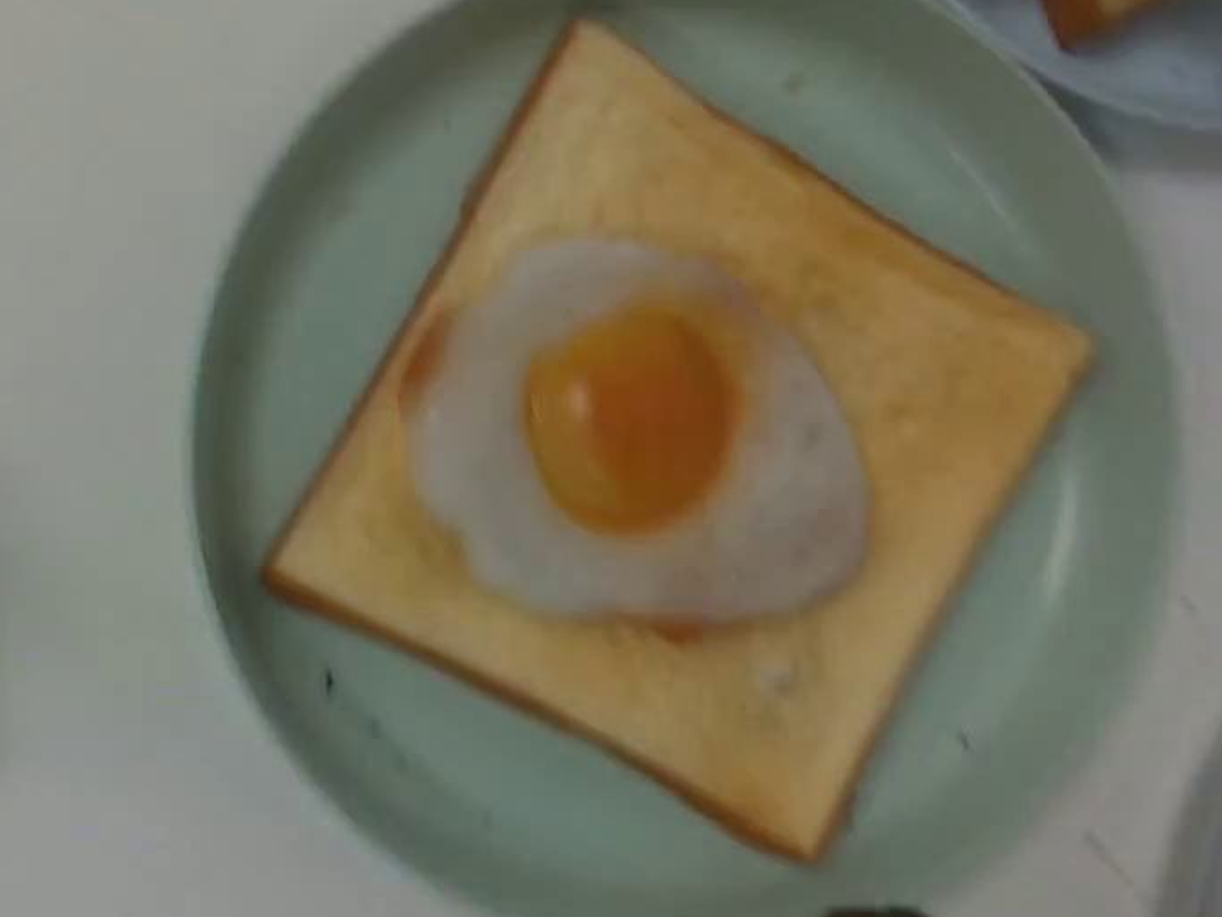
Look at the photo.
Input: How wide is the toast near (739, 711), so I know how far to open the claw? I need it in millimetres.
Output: Maybe 111 millimetres.
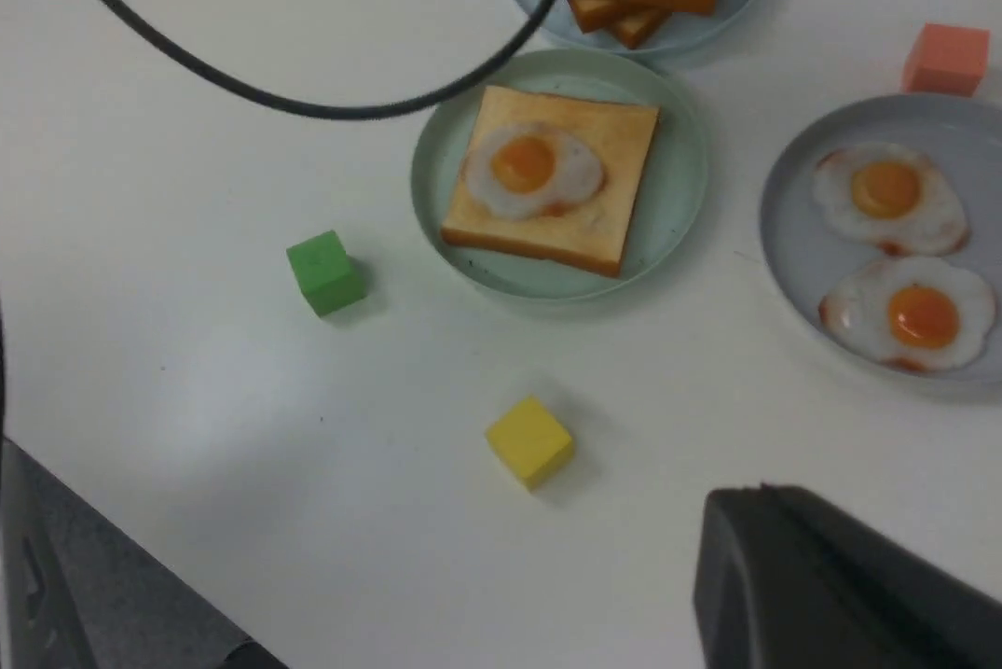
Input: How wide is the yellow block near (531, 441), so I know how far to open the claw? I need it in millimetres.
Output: Maybe 37 millimetres.
